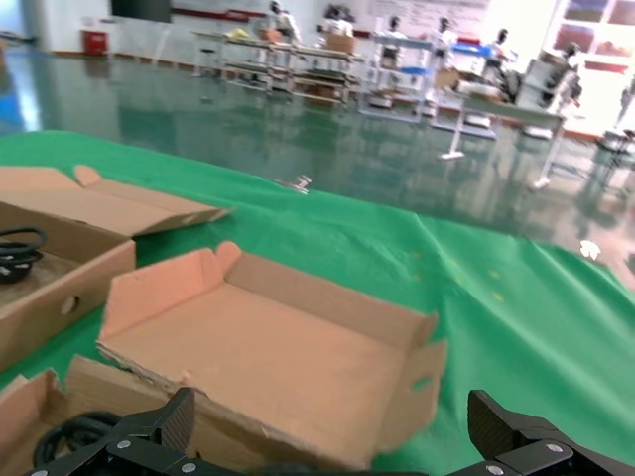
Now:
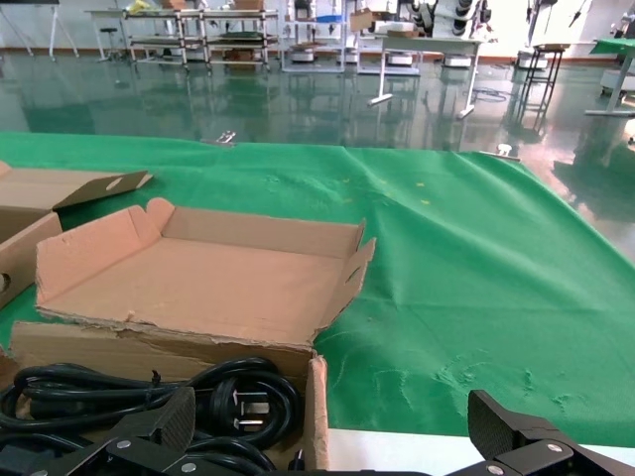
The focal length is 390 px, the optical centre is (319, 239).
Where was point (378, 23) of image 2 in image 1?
[462, 83]
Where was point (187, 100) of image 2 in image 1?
[262, 124]
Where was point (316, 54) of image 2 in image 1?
[393, 101]
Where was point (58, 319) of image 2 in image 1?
[114, 362]
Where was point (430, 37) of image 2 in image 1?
[513, 104]
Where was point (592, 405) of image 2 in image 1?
out of view
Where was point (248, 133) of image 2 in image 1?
[313, 166]
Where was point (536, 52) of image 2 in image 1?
[625, 135]
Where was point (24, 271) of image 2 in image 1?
[93, 296]
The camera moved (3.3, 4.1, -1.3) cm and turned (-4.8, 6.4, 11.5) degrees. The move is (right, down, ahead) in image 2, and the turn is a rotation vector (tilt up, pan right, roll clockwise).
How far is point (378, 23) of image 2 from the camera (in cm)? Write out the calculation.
Same point in image 1: (462, 83)
Lens distortion: small
Corrected for the turn = (462, 83) rotated by (4.8, -6.4, -11.5) degrees = (382, 28)
Disparity in y = 28 − 23 = 5 px, too small to triangulate
Estimated depth ≈ 286.5 cm
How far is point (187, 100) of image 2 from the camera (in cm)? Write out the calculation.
Same point in image 1: (262, 124)
Lens distortion: small
Corrected for the turn = (262, 124) rotated by (4.8, -6.4, -11.5) degrees = (188, 103)
Disparity in y = 103 − 100 = 3 px, too small to triangulate
Estimated depth ≈ 357.8 cm
